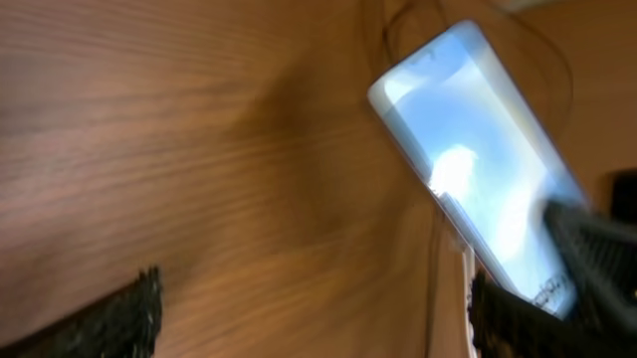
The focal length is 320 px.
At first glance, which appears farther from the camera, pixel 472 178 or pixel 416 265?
pixel 416 265

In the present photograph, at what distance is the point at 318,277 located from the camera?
269mm

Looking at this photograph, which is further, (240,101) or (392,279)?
(392,279)

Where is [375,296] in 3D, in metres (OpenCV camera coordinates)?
(0.058, 0.121, 0.333)

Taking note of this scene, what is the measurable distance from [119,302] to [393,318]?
13.22 inches

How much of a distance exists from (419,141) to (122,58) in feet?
0.500

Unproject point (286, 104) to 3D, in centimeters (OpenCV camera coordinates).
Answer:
(-2.5, -5.6, 24.2)

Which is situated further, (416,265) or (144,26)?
(416,265)

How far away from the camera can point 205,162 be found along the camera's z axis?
0.196 m

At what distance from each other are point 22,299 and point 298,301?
166 mm

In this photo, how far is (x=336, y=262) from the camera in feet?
0.939

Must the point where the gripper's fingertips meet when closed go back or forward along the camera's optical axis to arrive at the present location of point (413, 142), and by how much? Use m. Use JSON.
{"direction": "forward", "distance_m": 0.050}

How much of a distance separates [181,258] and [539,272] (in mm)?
196

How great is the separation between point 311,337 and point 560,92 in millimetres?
691

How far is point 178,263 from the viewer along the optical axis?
0.604 ft

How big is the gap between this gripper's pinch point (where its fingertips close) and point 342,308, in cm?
21.6

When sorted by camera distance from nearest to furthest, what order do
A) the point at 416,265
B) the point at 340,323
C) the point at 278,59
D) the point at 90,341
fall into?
the point at 90,341 < the point at 278,59 < the point at 340,323 < the point at 416,265

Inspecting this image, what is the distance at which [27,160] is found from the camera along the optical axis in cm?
13.7

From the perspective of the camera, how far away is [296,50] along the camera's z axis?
9.77 inches

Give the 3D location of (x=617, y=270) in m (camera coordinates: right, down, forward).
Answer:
(0.170, 0.052, 0.183)

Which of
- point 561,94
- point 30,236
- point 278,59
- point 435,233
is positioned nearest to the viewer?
point 30,236

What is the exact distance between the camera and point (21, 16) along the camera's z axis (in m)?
0.135

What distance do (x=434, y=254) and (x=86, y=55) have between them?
0.420 meters

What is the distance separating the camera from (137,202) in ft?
0.553

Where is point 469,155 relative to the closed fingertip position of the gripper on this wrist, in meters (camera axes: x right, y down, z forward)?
(0.073, -0.045, 0.060)

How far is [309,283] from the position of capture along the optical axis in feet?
0.857

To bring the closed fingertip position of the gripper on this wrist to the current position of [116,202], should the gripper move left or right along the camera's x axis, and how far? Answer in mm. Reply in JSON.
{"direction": "left", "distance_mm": 101}
